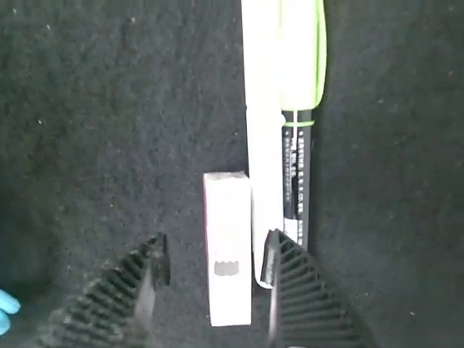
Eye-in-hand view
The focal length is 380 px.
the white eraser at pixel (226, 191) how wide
approx. 1.7 cm
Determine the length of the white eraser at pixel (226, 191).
approx. 6.0 cm
